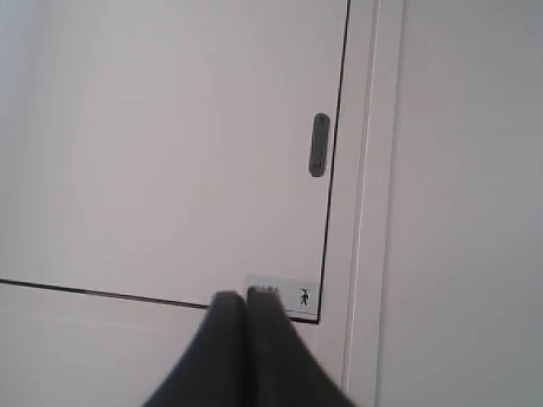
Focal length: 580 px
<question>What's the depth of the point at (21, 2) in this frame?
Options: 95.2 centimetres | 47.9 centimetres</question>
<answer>95.2 centimetres</answer>
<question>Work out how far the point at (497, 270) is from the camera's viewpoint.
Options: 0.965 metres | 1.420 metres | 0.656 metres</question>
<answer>0.965 metres</answer>
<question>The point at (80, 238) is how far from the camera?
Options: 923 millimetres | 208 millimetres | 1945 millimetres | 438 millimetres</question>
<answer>923 millimetres</answer>
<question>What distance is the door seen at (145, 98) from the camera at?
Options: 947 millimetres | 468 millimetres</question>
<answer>947 millimetres</answer>
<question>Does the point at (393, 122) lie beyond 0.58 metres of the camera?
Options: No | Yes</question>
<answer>Yes</answer>
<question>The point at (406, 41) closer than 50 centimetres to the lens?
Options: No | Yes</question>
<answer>No</answer>
